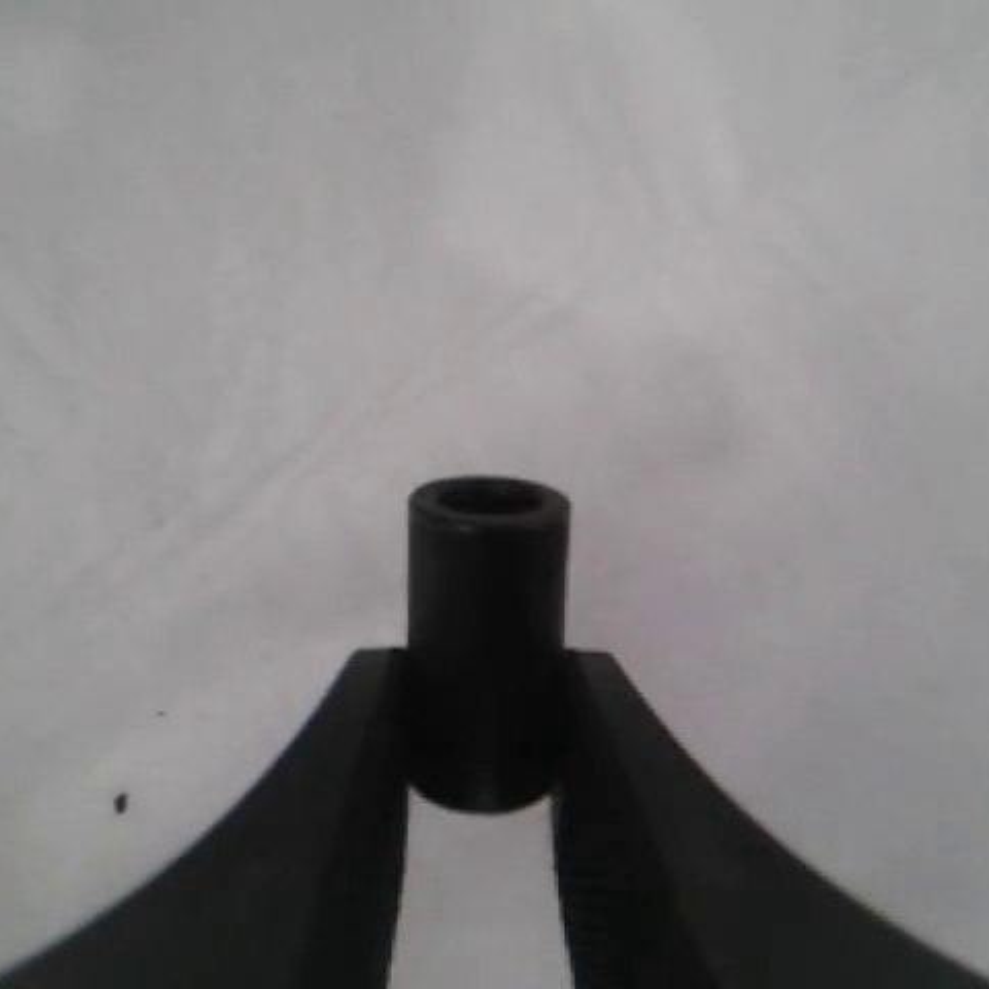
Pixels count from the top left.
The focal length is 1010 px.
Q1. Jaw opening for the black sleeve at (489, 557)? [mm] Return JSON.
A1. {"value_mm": 17}

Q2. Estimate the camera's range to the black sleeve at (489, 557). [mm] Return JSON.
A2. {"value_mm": 108}

